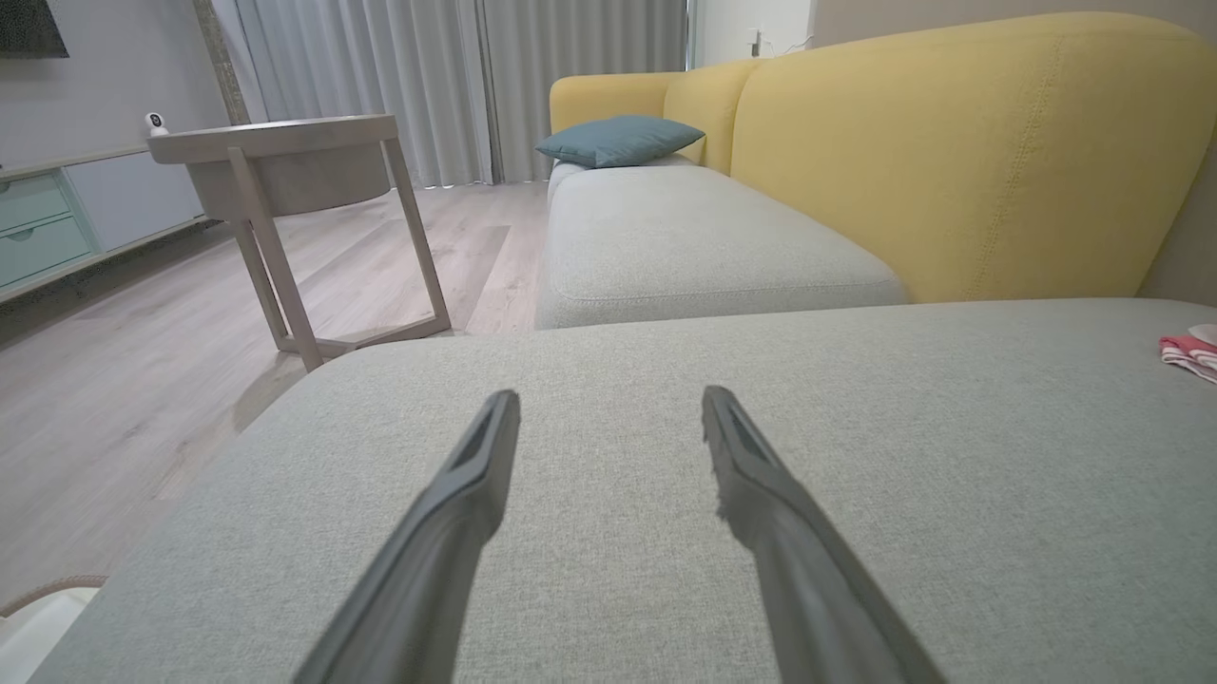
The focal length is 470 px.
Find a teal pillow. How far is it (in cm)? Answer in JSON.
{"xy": [623, 141], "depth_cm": 162.6}
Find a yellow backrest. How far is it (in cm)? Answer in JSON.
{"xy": [986, 145], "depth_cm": 58.7}
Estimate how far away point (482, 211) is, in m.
2.711
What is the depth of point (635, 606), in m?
0.218
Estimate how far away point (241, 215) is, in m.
0.840
